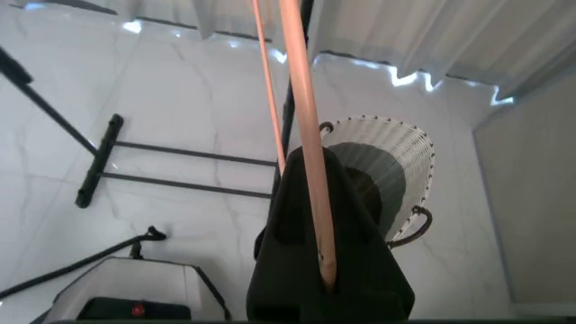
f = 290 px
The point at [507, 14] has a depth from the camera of 3.9 ft.
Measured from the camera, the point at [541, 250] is 3.3 ft away.
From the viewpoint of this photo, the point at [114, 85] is 4.3 ft away.
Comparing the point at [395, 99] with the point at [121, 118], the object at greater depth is the point at [395, 99].
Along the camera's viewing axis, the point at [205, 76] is 4.6 ft out.
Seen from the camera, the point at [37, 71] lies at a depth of 4.3 ft.
